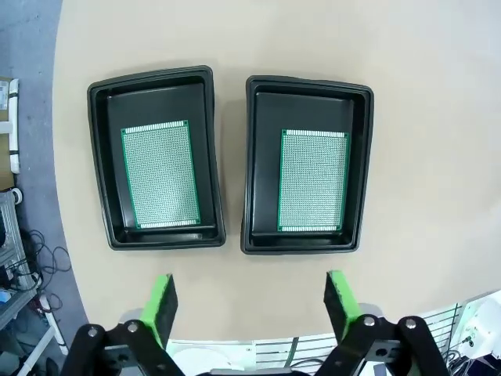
what is distance of the BCB to the camera
A. 57 cm B. 31 cm
=> B
Tell me the actual length of the BCB.
A. 12 cm B. 4 cm C. 2 cm D. 7 cm
=> A
